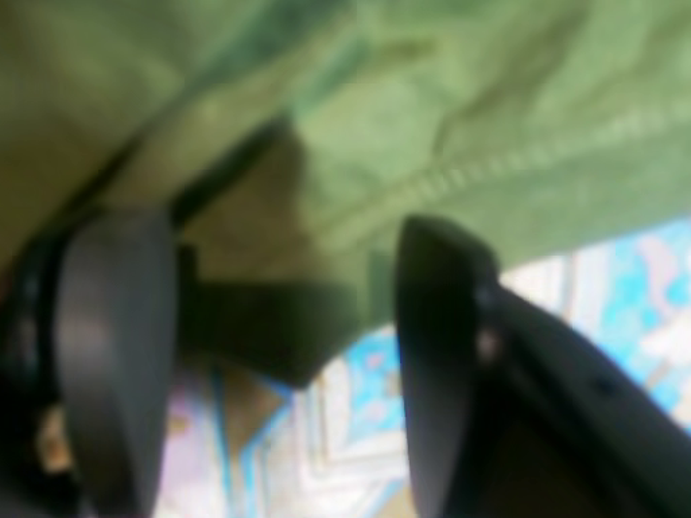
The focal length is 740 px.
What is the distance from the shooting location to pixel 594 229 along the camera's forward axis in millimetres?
165

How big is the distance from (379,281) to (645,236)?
64 mm

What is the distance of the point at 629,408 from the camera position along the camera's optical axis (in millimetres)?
77

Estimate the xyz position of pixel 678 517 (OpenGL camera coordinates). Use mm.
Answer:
(27, -21, -62)

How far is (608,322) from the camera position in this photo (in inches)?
7.00

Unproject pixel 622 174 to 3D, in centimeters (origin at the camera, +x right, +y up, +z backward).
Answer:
(5.5, 1.7, -15.6)

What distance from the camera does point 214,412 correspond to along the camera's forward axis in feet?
0.540

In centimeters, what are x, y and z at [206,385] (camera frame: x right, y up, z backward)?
(-3.2, -2.9, -16.3)

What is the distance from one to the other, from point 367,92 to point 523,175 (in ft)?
0.108

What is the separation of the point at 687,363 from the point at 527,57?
0.091 meters

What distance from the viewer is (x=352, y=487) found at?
175 mm

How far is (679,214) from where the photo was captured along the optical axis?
0.172 metres

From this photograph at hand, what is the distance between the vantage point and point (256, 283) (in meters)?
0.152

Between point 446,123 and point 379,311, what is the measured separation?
43mm

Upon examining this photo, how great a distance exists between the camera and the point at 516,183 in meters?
0.141

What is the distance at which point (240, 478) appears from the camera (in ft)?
0.555
